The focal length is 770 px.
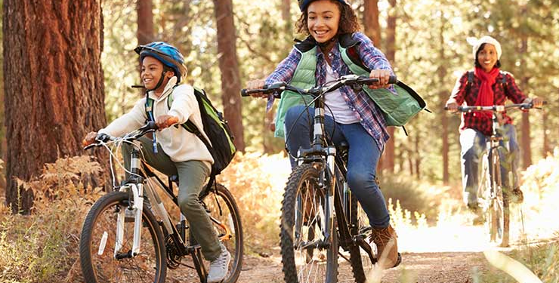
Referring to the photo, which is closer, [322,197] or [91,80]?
[322,197]

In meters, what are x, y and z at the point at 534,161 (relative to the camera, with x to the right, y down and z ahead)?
(3.78, 0.29, 11.51)

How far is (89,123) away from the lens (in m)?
7.17

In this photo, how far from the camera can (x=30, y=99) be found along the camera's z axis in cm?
697

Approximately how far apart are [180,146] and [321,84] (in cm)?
123

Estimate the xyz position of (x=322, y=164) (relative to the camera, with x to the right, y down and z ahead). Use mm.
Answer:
(248, 131, 4491)

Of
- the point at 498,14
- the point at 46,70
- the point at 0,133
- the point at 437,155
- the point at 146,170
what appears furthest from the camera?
the point at 437,155

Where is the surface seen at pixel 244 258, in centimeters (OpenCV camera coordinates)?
(-38, 126, 831)

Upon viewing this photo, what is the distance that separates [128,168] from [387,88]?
1833mm

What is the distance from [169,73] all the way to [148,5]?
10.6 metres

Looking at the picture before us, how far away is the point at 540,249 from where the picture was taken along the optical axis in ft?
16.2

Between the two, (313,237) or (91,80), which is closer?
(313,237)

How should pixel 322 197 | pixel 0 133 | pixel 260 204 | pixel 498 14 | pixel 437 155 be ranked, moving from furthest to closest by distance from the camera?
pixel 437 155 → pixel 498 14 → pixel 0 133 → pixel 260 204 → pixel 322 197

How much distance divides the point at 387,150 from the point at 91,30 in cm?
1599

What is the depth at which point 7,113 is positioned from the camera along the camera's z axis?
23.4 feet

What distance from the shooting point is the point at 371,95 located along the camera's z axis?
16.5ft

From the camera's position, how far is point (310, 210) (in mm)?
4406

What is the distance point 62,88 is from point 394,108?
3.38 m

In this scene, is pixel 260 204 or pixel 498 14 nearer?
pixel 260 204

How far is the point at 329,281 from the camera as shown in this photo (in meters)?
4.46

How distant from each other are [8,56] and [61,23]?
0.59 metres

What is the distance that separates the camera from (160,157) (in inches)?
217

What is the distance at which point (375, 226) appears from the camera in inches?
199
